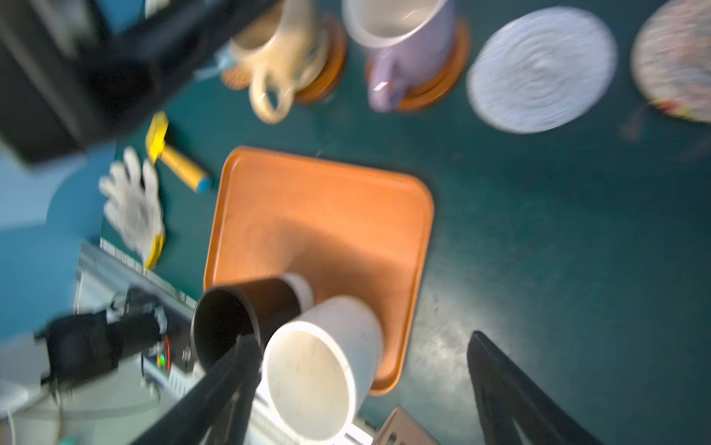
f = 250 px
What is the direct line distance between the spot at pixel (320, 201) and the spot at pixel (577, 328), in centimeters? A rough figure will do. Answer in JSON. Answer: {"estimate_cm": 28}
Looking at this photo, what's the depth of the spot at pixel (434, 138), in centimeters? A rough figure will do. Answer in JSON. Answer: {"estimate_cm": 27}
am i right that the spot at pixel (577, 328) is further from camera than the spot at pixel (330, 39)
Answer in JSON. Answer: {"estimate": false}
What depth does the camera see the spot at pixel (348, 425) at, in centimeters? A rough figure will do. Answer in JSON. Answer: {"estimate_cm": 19}
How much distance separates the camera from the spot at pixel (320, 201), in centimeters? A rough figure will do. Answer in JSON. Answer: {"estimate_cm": 32}
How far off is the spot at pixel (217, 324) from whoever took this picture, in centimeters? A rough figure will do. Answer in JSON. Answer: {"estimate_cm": 27}
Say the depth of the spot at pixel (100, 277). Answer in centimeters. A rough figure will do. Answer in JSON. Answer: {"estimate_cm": 51}
